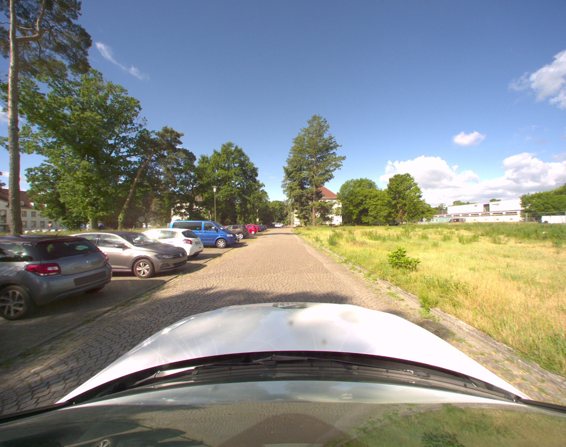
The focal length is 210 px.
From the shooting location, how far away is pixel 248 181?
65067mm

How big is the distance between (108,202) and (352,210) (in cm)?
5359

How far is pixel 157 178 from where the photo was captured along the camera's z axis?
1559 inches

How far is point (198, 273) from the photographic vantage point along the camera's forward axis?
7.12 meters

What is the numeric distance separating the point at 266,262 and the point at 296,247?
18.5ft

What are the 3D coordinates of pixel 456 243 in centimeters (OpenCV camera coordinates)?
(940, 116, 1174)

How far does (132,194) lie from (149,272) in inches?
1543

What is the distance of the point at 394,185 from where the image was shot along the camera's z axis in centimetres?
4385

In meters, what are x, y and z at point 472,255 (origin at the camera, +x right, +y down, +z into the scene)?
(7.30, 1.27, 8.33)

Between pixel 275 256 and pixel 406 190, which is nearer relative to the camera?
pixel 275 256

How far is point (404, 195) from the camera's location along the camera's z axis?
44.1m

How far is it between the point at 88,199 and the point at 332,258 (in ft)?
135

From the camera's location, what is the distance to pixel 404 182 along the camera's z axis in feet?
143

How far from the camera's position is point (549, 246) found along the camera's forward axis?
10052mm

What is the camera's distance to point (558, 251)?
29.1ft

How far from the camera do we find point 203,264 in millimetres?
9056

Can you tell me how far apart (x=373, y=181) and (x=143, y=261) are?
261 ft

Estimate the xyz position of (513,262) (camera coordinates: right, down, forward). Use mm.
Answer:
(7340, 1300, 6850)

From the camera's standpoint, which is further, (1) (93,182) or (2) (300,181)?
(2) (300,181)

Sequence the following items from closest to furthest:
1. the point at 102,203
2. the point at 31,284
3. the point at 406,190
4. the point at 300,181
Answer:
the point at 31,284 → the point at 102,203 → the point at 406,190 → the point at 300,181

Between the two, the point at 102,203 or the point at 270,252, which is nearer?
the point at 270,252

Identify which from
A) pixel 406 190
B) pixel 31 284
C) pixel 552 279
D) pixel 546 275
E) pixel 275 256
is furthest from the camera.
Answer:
pixel 406 190

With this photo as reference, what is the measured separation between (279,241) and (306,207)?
124 feet
